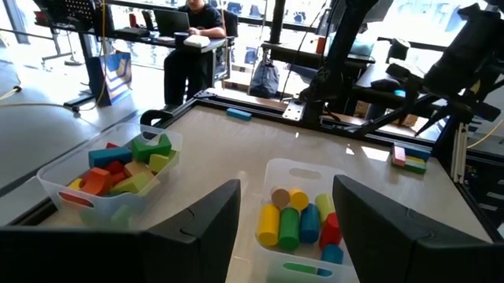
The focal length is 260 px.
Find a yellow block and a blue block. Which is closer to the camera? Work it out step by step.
Yellow block: pixel (266, 234), depth ≈ 37.0 cm
Blue block: pixel (102, 156), depth ≈ 41.4 cm
Depths: 37.0 < 41.4
Closer: yellow block
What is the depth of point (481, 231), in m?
0.47
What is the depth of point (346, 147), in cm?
68.5
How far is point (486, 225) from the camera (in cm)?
47.9
